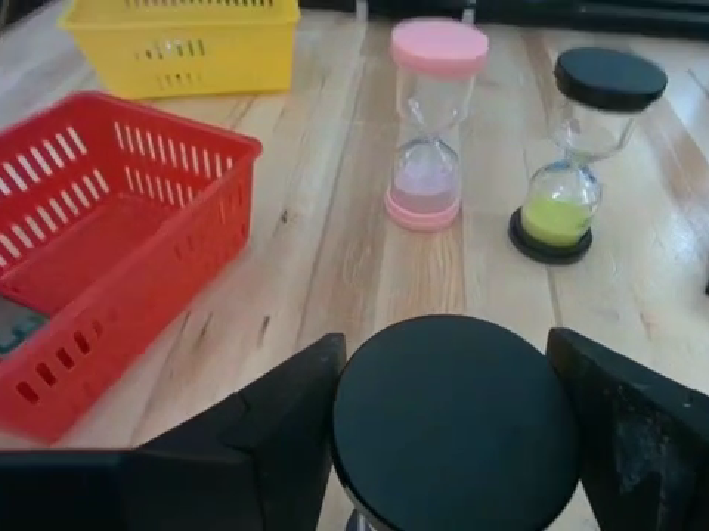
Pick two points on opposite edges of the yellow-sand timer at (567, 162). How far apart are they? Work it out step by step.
Real span ≈ 10.5 cm
Opposite edges: (525, 253), (621, 52)
Apparent span = √((621 - 525)² + (253 - 52)²) = 223 px
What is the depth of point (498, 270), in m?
0.25
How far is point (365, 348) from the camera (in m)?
0.10
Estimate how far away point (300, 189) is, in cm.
29.1
